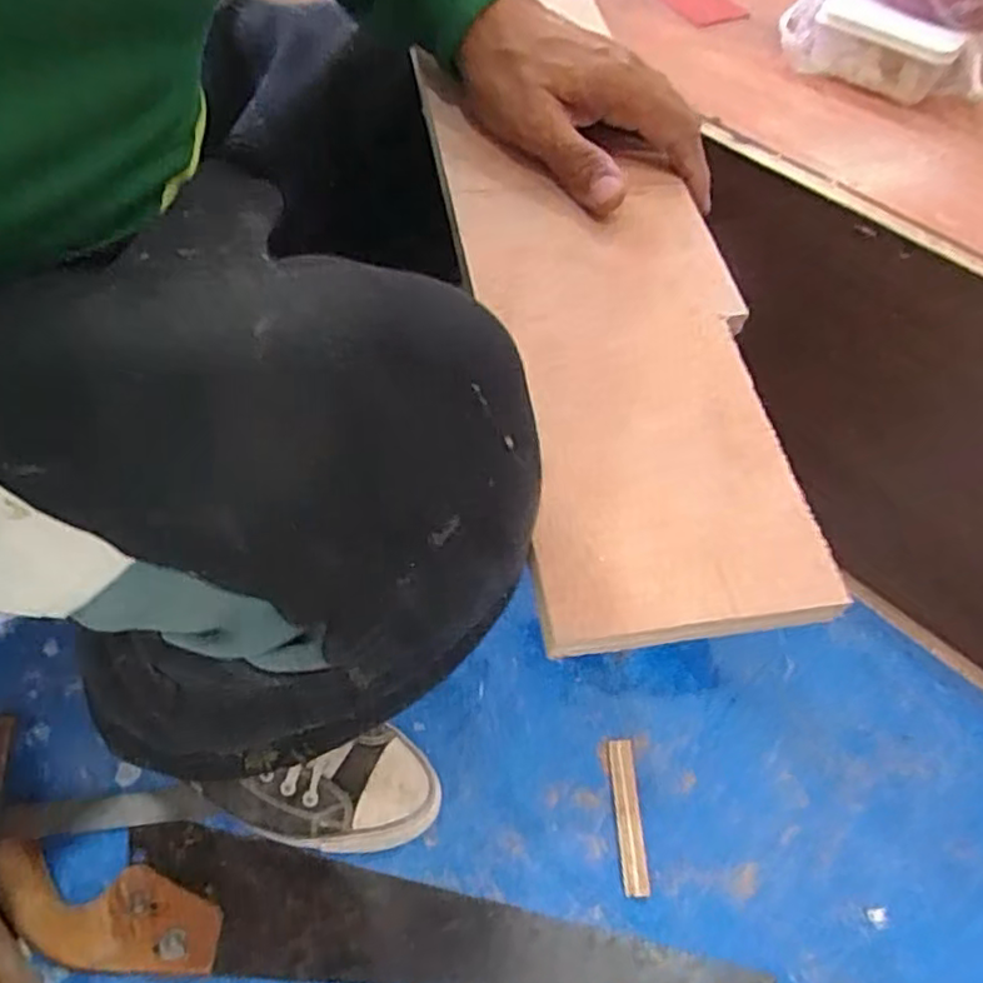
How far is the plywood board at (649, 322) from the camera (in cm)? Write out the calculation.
Edges: (427, 61), (565, 656)
Actual span ~ 30.1 cm
Apparent span = sqrt((565 - 427)**2 + (656 - 61)**2) = 611 px
Focal length ~ 760 px
Distance = focal length * actual span / apparent span = 760 * 30.1 / 611 = 37.4 cm
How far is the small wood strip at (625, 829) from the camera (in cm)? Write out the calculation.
Edges: (617, 739), (637, 899)
Actual span ~ 13.2 cm
Apparent span = sqrt((637 - 617)**2 + (899 - 739)**2) = 161 px
Distance = focal length * actual span / apparent span = 760 * 13.2 / 161 = 62.3 cm
